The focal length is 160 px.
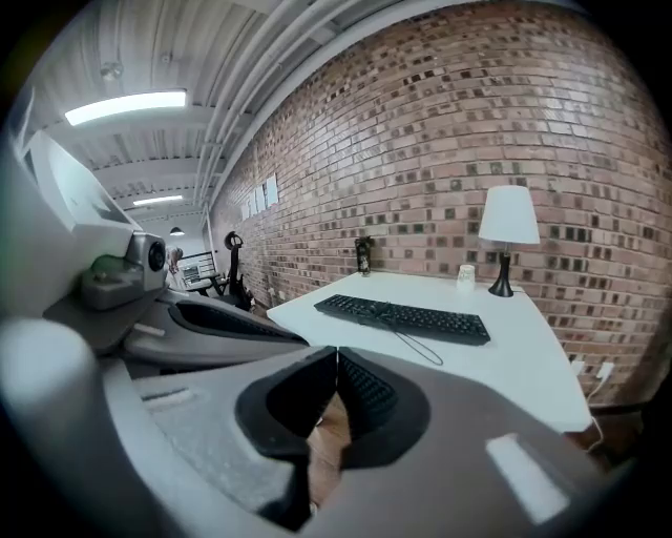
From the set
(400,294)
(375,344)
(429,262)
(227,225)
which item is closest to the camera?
(375,344)

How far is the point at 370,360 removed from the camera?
0.09 meters

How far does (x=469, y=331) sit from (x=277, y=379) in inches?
14.90

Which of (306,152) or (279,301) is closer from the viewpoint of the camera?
(306,152)

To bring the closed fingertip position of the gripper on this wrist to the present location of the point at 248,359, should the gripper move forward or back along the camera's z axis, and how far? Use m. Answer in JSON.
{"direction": "back", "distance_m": 0.044}

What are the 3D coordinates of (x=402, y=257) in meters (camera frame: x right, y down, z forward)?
(0.334, -0.048, 0.767)

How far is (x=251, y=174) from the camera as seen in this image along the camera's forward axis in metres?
1.71

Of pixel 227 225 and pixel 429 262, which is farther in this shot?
pixel 227 225

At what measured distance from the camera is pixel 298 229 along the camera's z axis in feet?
4.19

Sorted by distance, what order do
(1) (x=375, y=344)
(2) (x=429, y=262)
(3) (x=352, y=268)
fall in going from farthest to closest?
(3) (x=352, y=268) > (2) (x=429, y=262) > (1) (x=375, y=344)

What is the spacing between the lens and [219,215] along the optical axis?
330.3 cm

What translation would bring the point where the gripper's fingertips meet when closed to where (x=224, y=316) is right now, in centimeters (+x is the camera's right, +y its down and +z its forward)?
(-7.3, -1.8, -1.0)

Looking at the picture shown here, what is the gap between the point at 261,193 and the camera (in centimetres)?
159.7

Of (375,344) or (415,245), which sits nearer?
(375,344)

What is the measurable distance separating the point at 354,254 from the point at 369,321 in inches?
24.48

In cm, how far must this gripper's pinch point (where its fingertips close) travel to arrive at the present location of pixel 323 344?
25.7

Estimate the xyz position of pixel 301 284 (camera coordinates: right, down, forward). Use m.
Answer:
(-0.317, 0.153, 1.411)

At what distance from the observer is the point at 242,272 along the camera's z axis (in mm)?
2693

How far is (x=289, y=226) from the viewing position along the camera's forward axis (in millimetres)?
1358

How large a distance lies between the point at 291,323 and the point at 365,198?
73.2cm

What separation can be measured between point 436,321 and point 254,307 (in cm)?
255.9

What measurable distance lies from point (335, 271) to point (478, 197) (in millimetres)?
904

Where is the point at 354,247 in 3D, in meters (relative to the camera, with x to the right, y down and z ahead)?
(0.107, -0.121, 0.951)

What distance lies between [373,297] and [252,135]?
95.68 inches

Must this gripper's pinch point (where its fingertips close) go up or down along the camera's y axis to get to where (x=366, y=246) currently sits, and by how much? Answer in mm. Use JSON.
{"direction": "up", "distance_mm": 162}

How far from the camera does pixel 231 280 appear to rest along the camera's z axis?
1.33 m

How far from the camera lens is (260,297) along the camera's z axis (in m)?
2.25
